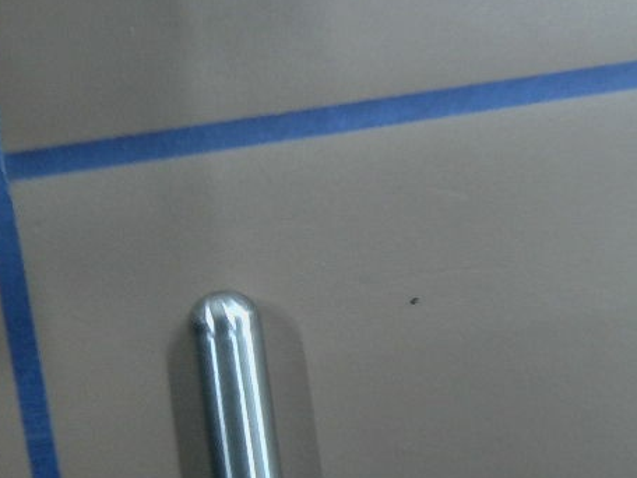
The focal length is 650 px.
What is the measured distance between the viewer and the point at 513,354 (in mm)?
228

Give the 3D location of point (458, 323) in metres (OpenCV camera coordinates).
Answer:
(0.050, 0.030, 0.227)

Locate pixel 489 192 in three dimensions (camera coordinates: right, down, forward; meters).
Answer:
(0.060, -0.016, 0.225)

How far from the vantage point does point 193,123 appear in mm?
226

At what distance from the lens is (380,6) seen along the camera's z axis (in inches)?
8.74

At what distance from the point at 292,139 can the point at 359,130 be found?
0.077ft

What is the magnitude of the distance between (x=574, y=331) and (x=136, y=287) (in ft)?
0.508

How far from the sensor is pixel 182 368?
23.1cm

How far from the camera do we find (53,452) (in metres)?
0.234

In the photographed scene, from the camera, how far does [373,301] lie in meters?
0.227

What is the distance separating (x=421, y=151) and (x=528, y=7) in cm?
6.3

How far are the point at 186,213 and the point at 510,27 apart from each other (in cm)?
13.0

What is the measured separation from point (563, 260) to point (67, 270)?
17.3 centimetres

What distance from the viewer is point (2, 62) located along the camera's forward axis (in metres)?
0.227

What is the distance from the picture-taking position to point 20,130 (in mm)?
228

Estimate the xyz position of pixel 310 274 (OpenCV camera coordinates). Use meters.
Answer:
(-0.003, 0.012, 0.227)

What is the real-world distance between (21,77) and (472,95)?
15.5cm

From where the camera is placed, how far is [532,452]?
0.230 metres
